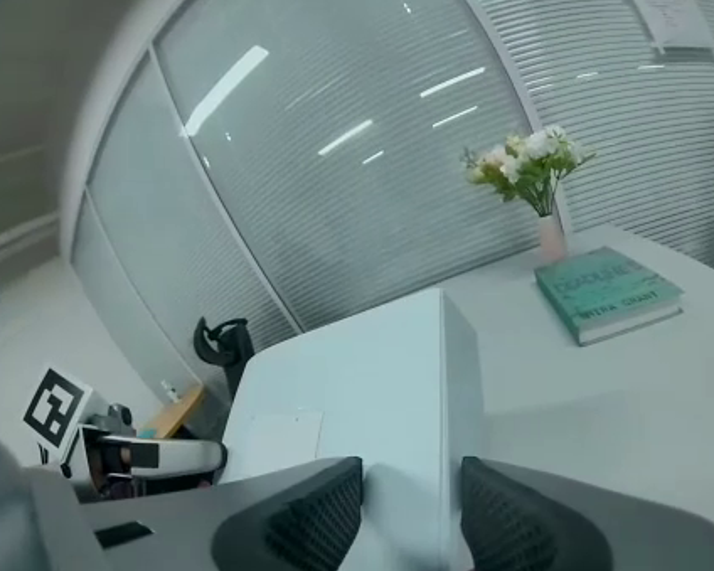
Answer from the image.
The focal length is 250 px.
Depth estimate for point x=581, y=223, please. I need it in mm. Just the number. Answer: 627
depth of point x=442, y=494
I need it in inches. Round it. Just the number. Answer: 3
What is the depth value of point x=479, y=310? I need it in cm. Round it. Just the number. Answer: 52
